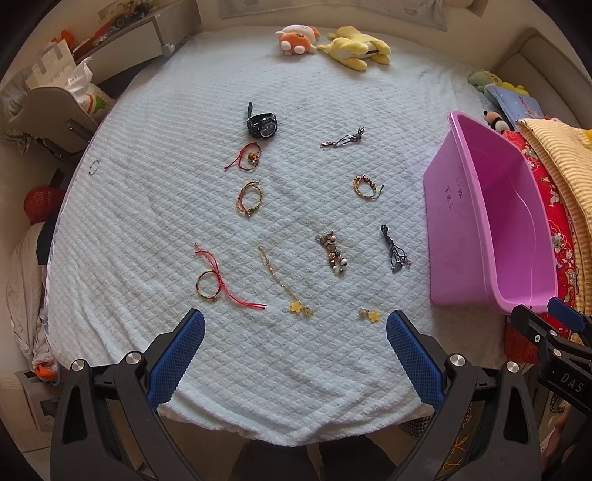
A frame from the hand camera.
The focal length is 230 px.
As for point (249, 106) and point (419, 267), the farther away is point (249, 106).
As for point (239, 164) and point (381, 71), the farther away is point (381, 71).
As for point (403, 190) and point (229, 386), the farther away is point (403, 190).
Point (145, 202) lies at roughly 423 mm from the camera.
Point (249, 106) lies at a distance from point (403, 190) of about 420 mm.
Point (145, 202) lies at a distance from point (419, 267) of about 595 mm.
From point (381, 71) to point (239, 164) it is 630 mm.
